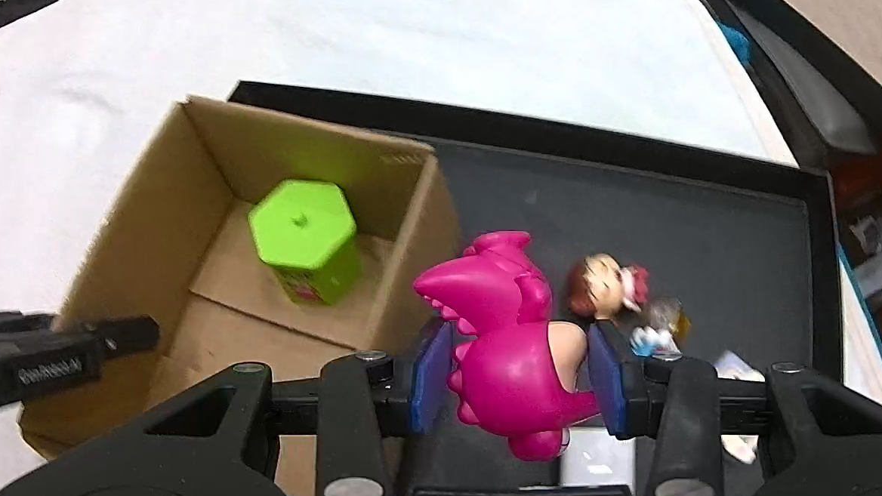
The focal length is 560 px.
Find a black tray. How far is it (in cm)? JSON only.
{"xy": [738, 237], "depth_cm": 33.7}
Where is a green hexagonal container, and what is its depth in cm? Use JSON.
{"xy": [301, 226], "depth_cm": 27.0}
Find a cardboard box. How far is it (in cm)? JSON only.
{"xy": [171, 254], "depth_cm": 26.6}
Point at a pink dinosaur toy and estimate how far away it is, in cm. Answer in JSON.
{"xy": [511, 380], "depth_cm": 12.4}
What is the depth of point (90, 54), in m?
0.428
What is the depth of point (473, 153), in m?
0.365
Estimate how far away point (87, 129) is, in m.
0.378
